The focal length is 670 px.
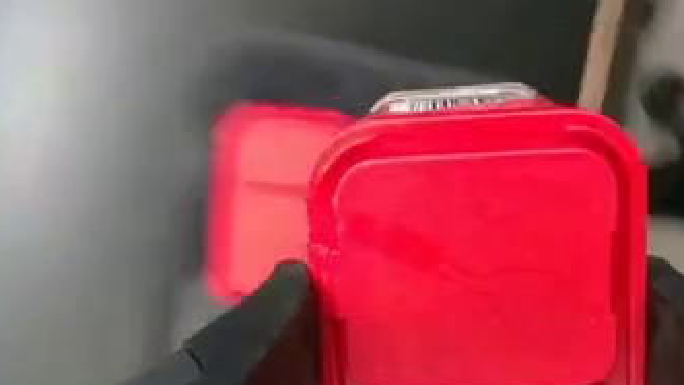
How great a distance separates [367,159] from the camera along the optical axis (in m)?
0.092

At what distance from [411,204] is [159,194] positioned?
0.764 ft

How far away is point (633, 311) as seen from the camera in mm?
92

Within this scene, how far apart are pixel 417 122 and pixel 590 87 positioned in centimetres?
28.6

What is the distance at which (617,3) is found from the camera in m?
0.343

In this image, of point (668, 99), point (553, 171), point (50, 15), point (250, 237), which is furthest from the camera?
point (668, 99)

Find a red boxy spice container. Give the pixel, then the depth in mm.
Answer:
(481, 326), 95 mm

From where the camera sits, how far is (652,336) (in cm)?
8.9

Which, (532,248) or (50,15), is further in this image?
(50,15)

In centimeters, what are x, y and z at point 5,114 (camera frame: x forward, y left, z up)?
(29.3, 14.0, 3.3)

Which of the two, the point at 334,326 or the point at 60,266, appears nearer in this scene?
the point at 334,326

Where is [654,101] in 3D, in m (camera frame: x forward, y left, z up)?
(1.143, -0.561, 0.163)

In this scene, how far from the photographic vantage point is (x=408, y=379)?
9.8 cm

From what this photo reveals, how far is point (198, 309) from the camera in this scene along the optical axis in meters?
0.314

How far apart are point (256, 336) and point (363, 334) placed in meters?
0.023

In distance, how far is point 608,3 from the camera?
0.342 meters

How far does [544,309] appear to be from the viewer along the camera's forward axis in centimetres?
9.3

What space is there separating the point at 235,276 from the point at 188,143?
0.302 feet
